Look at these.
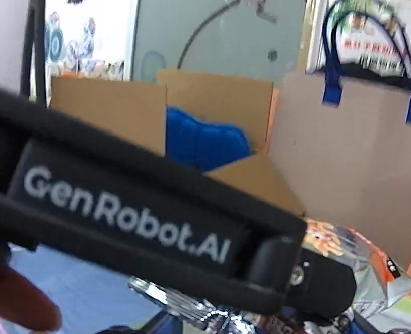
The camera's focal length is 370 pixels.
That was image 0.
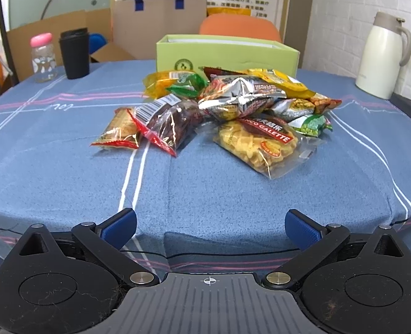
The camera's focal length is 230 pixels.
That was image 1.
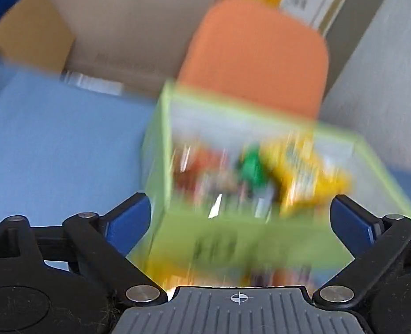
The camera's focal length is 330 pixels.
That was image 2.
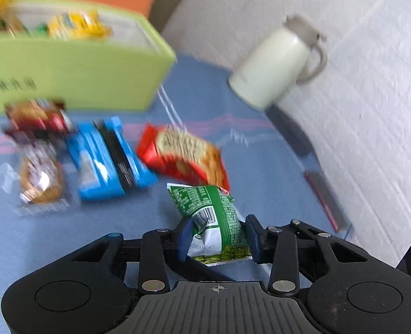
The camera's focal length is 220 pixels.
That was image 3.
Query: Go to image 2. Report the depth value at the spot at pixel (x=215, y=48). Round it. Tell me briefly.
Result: Somewhere near 68 centimetres.
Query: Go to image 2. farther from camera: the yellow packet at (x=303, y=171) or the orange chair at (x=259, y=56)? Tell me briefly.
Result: The orange chair is the more distant one.
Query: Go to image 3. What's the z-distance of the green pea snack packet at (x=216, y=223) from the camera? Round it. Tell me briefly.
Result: Roughly 15 centimetres.
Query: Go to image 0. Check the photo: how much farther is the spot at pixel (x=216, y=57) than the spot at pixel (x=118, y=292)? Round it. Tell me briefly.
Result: Something like 93 centimetres.
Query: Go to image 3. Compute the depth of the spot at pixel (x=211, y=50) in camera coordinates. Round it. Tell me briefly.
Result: 77 centimetres or so.
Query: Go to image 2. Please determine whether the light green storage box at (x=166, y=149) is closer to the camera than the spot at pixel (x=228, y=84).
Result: yes
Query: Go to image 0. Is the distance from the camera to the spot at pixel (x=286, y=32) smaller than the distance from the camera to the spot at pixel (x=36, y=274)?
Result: no
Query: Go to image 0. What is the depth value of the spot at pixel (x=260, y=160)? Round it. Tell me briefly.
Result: Approximately 79 centimetres.
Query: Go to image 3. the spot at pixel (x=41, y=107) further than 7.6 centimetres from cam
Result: yes
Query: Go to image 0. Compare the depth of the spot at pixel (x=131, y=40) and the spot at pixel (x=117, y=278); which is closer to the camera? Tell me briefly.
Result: The spot at pixel (x=117, y=278), I think.
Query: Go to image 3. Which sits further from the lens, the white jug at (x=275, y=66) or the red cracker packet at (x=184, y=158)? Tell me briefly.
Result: The white jug is more distant.
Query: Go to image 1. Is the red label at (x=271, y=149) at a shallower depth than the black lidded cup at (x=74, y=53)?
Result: yes
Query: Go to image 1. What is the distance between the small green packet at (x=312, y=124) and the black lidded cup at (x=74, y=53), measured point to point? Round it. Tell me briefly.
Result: Straight line: 55 centimetres.
